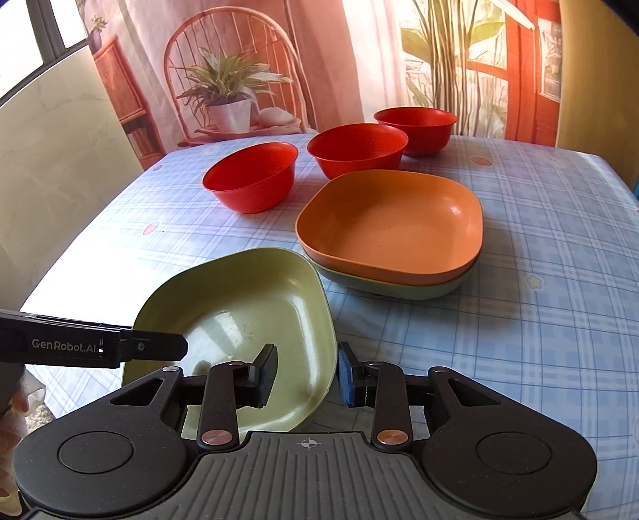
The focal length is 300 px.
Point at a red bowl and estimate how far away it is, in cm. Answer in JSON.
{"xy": [264, 183], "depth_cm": 29.4}
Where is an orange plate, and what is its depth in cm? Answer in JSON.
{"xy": [407, 228], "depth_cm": 26.7}
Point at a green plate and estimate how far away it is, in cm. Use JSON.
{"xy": [234, 304], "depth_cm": 20.6}
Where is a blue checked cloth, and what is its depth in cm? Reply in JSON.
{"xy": [542, 324], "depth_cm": 17.7}
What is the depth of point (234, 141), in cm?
56.9
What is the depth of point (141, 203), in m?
0.463
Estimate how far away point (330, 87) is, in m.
0.528
